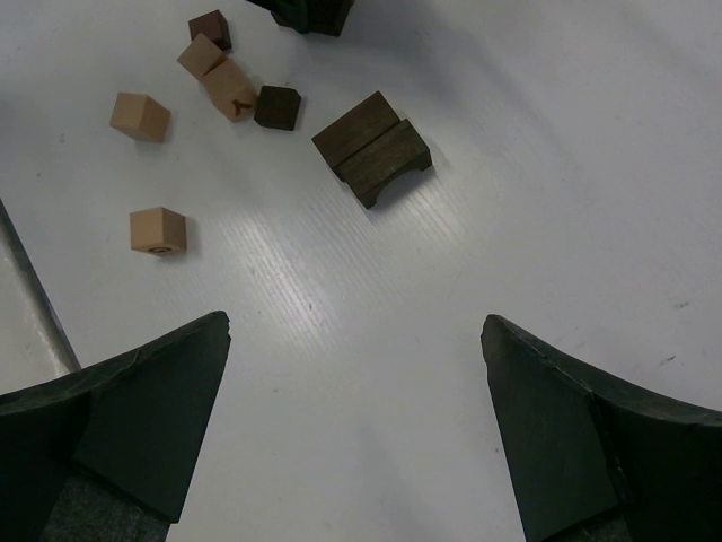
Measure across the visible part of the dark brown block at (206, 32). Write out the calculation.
True span ≈ 3.2 cm
Edges: (190, 36), (228, 29)
Span in the image = sqrt((228 - 190)^2 + (36 - 29)^2) = 39 px
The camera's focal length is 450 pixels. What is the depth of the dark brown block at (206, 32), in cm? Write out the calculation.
Depth = focal length * true span / span in the image = 450 * 3.2 / 39 = 36.9 cm
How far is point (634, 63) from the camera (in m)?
0.306
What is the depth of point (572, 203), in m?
0.302
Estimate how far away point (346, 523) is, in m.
0.306
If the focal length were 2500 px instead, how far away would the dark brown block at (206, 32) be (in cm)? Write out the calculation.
Depth = focal length * true span / span in the image = 2500 * 3.2 / 39 = 205.1 cm
